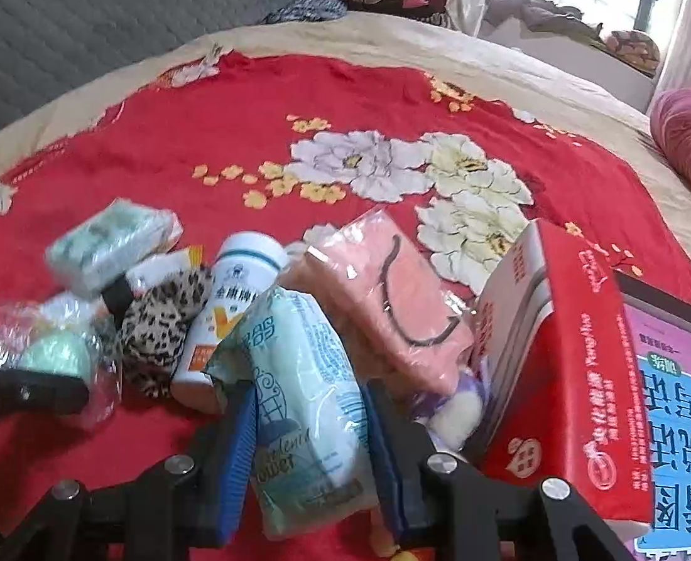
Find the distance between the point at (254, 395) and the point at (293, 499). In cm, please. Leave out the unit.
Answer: 3
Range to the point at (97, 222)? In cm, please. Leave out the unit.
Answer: 21
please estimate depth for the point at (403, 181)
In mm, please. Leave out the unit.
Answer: 394
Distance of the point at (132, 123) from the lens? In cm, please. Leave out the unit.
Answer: 43
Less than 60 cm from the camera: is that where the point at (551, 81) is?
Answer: No
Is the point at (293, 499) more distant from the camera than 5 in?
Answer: No
